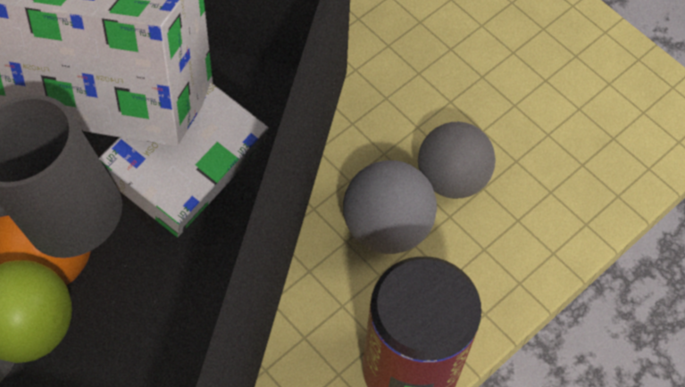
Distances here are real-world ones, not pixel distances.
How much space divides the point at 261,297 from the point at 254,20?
0.243m

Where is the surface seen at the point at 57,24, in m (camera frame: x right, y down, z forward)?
(-0.174, -0.103, 0.643)

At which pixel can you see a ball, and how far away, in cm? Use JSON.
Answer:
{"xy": [456, 160], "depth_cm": 74.5}

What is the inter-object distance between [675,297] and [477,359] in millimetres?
1079

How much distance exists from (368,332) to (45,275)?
205 mm

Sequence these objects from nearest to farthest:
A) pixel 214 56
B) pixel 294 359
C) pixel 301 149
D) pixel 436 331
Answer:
pixel 436 331
pixel 301 149
pixel 294 359
pixel 214 56

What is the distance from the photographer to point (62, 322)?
0.664m

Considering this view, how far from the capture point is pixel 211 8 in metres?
0.798

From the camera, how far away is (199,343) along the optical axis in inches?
28.72

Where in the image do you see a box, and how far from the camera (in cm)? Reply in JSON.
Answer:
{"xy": [187, 164], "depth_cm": 69.7}

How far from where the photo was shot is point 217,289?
0.749 metres

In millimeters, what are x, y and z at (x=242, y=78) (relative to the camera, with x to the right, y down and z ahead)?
(-79, -91, 833)

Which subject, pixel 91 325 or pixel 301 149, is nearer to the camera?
pixel 301 149

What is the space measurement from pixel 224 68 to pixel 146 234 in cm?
15.5

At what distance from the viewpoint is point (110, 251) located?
2.495ft

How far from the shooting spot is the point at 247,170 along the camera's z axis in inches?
31.25

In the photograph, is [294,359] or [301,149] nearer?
[301,149]

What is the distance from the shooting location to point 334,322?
29.22 inches

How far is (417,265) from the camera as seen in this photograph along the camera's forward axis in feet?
2.070

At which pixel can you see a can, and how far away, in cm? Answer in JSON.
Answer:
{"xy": [419, 333], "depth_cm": 61.1}
